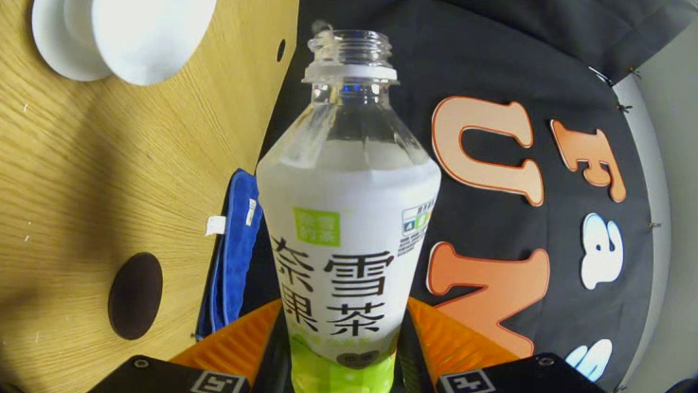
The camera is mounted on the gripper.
What's the depth of the surface at <418, 310> in this frame? [inches]
5.0 in

From where the camera is, is the surface at <172, 369> the more distant one compared to the surface at <265, 337>?
no

how far apart the surface at <206, 190> and the surface at <389, 27>
[inches]
26.4 in

I need to know: is the surface at <206, 190> over 30 in from the camera?
no

Say which is more distant from the camera: the surface at <389, 27> or the surface at <522, 324>.
the surface at <389, 27>

Depth of the surface at <598, 152> from the viewer? [inches]
28.4 in

